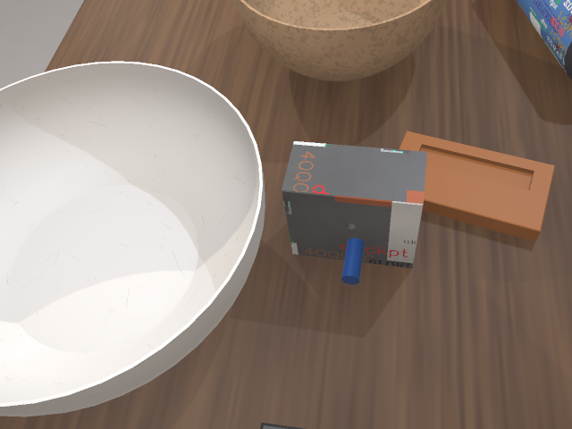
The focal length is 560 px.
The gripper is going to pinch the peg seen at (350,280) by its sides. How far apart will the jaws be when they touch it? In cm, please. 0.9 centimeters.
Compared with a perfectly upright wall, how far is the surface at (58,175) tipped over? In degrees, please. 59 degrees.
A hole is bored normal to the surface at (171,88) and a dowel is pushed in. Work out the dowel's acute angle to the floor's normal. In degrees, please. 83 degrees.
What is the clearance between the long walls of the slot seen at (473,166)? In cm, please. 1.5 centimeters.
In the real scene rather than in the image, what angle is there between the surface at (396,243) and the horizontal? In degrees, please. 90 degrees.
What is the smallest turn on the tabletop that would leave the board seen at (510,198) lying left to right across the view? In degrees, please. 23 degrees.
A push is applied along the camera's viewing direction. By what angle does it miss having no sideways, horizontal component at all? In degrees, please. 35 degrees.
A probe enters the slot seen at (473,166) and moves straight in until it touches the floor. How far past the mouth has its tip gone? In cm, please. 0.3 centimeters.
